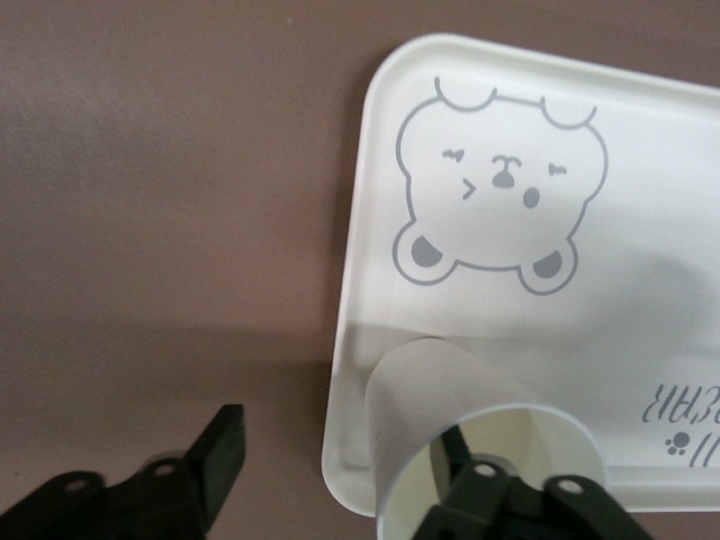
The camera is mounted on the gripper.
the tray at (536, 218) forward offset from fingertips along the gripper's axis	4.9cm.
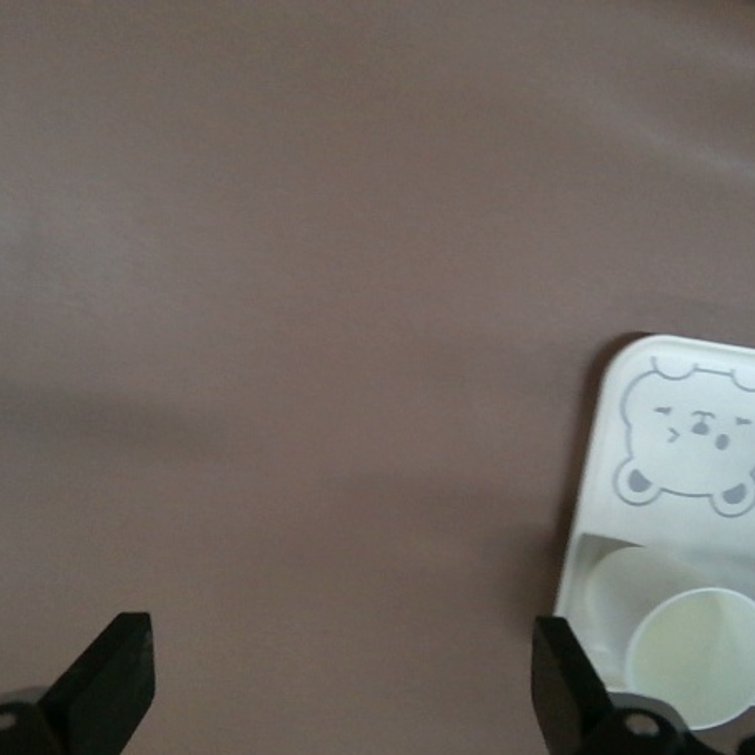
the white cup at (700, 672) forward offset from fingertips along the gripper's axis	17.2cm.
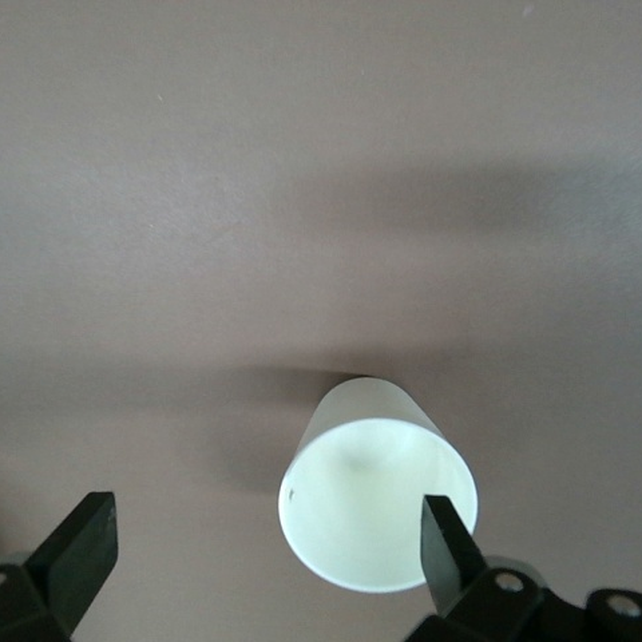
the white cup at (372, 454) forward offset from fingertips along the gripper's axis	11.9cm.
